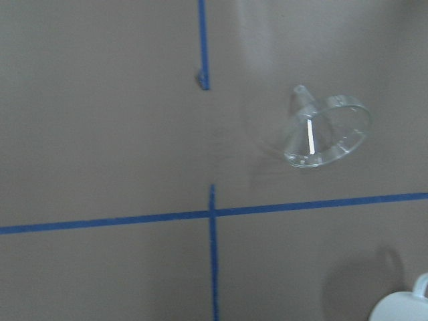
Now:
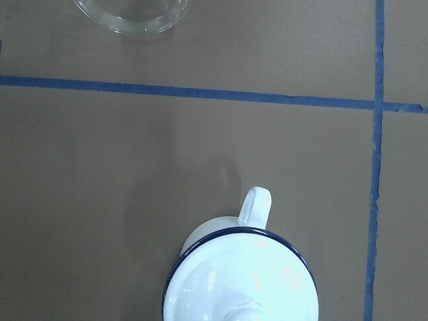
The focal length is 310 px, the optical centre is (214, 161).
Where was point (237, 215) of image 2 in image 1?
[408, 290]
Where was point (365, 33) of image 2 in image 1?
out of view
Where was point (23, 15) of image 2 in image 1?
[226, 162]
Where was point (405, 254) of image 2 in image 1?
out of view
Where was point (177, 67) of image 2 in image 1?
[342, 184]
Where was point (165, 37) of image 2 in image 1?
[329, 163]
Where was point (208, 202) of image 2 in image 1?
[382, 283]
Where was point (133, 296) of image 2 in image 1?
out of view
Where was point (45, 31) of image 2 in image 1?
[243, 172]
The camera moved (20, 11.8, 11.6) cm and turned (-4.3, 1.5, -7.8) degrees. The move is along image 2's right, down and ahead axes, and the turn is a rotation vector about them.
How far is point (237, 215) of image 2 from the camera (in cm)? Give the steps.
Same point in image 1: (408, 290)
Lens distortion: small
Corrected for the turn = (408, 290) rotated by (4.3, -1.5, 7.8) degrees = (375, 285)
Shift in x = 375 - 237 = 138 px
Pixels from centre = 375 - 214 = 161 px
Depth = (focal length * move right - pixels from centre * move ahead) / shift = (310 * 20 - 161 * 11.6) / 138 = (6200 - 1867.6) / 138 = 4332.4 / 138 = 31.4 cm
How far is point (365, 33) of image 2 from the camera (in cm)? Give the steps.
Same point in image 1: out of view, so can't triangulate
Estimated depth: about 33.1 cm
